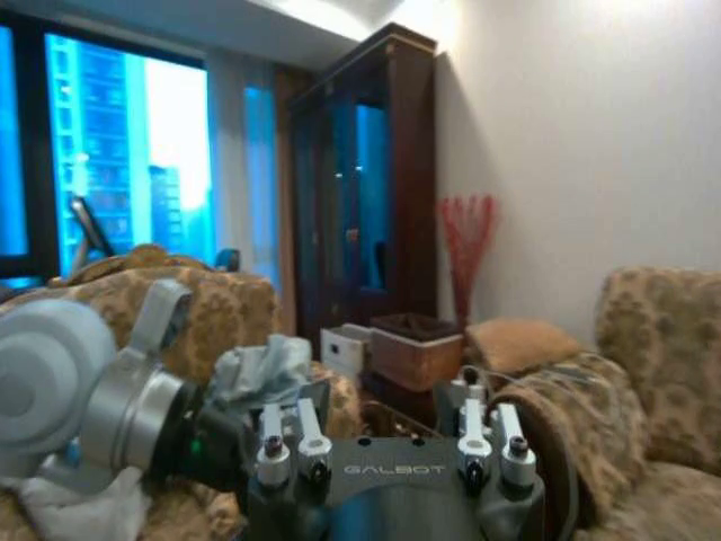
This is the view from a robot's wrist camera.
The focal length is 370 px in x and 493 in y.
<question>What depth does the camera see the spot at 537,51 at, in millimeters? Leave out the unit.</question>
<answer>1983</answer>
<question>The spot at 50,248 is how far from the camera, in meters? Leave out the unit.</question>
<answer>2.776</answer>
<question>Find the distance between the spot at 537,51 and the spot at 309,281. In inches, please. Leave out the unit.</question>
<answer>88.8</answer>
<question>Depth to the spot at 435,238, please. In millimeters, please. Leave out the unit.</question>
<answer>2575</answer>
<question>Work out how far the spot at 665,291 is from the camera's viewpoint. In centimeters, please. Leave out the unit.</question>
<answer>136.0</answer>
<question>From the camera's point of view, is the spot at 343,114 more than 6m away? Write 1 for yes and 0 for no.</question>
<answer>0</answer>
